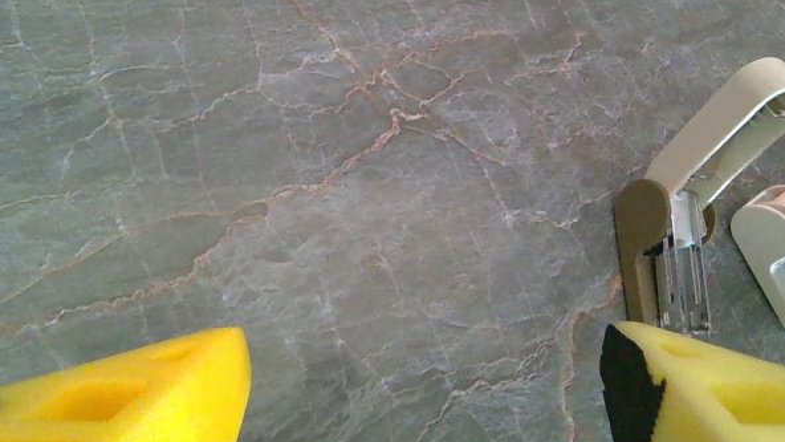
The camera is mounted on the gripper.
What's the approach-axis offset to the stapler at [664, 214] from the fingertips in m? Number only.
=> 0.092
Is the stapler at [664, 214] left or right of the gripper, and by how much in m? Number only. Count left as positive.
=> -0.086
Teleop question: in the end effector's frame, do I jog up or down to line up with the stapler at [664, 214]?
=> down
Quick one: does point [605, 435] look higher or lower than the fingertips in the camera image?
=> lower
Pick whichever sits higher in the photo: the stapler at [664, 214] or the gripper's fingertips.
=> the stapler at [664, 214]
